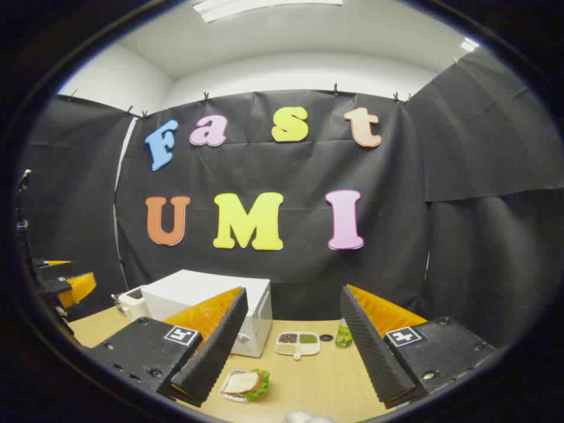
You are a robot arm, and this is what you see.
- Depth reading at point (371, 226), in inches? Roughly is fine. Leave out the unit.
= 32
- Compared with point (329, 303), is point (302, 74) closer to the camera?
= No.
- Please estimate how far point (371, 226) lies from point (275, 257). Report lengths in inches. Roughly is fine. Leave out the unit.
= 19
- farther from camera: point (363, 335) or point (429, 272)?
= point (429, 272)
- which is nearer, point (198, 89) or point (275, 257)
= point (275, 257)
